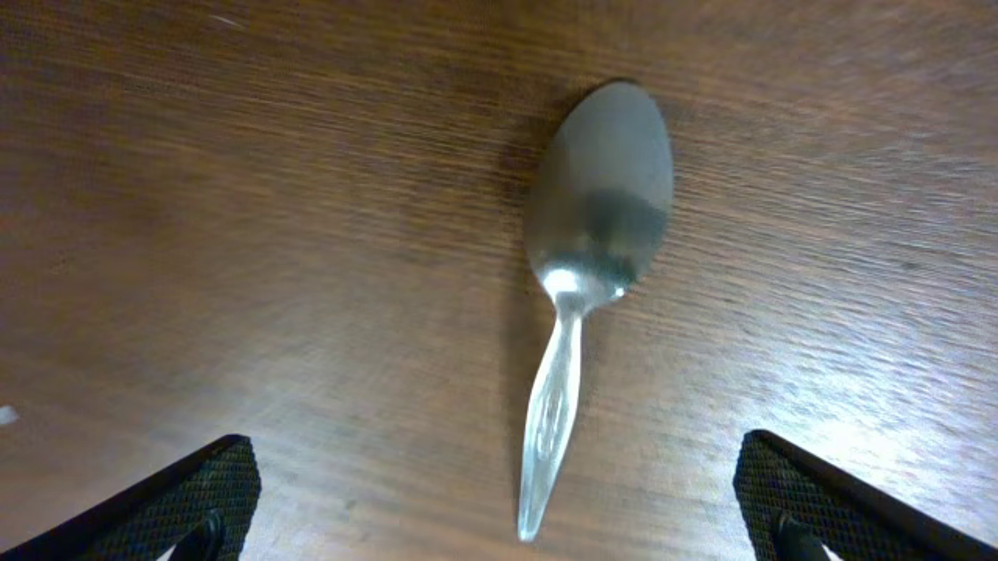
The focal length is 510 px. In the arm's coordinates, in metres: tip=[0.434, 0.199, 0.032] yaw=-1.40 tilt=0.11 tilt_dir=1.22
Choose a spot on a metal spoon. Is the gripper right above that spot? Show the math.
Metal spoon: pixel (601, 195)
Going straight down, the gripper lands at: (510, 356)
Error right in the picture ≈ 0.018 m
Error up in the picture ≈ 0.046 m
Picture right, in the arm's axes = (cos(yaw), sin(yaw)) = (cos(-1.40), sin(-1.40)) = (0.170, -0.985)
Picture up, in the arm's axes = (-sin(yaw), cos(yaw)) = (0.985, 0.170)
Move = error right × picture right + error up × picture up = 0.018 × (0.170, -0.985) + 0.046 × (0.985, 0.170) = (0.048, -0.010) m
Goal = tip + move = (0.434, 0.199) + (0.048, -0.010) = (0.482, 0.189) m
Distance to move = √(0.048² + (-0.010)²) = 0.049 m
Lined up (within 0.02 m)? 0.049 ≥ 0.02, so no
